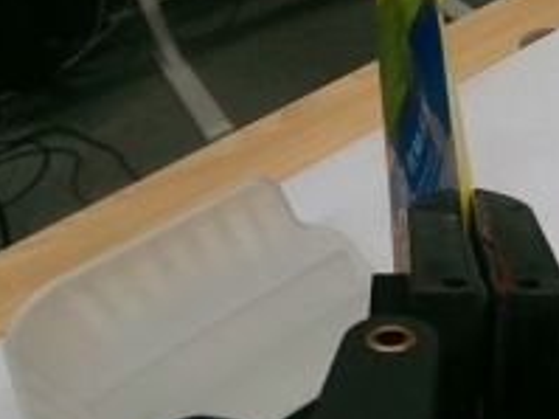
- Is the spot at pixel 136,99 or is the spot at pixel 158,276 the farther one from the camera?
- The spot at pixel 136,99 lies farther out.
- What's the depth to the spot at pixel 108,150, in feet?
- Approximately 5.0 feet.
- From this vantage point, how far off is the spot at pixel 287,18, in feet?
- Close to 5.7 feet.
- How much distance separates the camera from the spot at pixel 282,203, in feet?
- Roughly 1.0 feet from the viewpoint.
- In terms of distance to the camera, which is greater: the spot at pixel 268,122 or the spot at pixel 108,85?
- The spot at pixel 108,85 is more distant.
